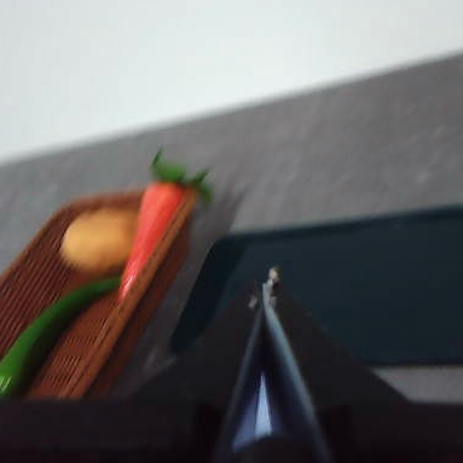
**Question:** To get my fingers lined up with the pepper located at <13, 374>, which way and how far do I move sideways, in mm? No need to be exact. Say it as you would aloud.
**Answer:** left two hundred twelve millimetres

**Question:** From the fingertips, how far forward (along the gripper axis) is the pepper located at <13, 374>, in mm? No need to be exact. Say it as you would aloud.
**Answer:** two hundred sixty-five millimetres

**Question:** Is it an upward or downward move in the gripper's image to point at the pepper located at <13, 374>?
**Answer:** down

